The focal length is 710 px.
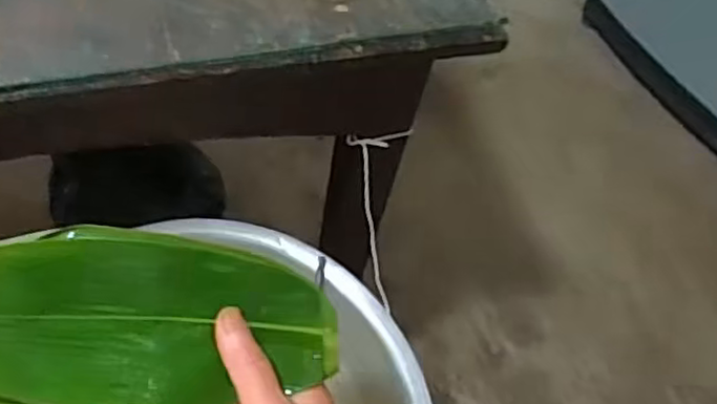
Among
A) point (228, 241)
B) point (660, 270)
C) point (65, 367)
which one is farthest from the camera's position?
point (660, 270)

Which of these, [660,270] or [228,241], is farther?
[660,270]

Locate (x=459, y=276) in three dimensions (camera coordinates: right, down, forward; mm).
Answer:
(165, 130, 1330)

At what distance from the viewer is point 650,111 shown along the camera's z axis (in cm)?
165.2

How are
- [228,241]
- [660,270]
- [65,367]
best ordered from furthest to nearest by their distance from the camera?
[660,270], [228,241], [65,367]

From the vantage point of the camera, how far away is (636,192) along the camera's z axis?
163.1 cm

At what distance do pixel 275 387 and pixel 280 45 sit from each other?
25.9cm

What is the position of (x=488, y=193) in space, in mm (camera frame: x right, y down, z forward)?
(258, -20, 1600)

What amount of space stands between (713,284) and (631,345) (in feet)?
0.830

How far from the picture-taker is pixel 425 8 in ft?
1.865

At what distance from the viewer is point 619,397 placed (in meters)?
1.282

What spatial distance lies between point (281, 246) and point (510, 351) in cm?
77.9

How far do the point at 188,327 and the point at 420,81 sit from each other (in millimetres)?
344

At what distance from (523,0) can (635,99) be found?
377 millimetres

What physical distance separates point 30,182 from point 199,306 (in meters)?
0.776

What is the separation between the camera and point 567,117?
1724mm

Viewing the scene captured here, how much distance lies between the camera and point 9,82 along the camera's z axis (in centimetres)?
44.7

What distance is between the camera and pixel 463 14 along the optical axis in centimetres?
57.3

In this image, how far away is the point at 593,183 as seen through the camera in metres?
1.674

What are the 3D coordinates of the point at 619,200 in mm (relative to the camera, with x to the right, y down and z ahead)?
(522, -6, 1640)

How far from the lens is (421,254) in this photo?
132.3 cm
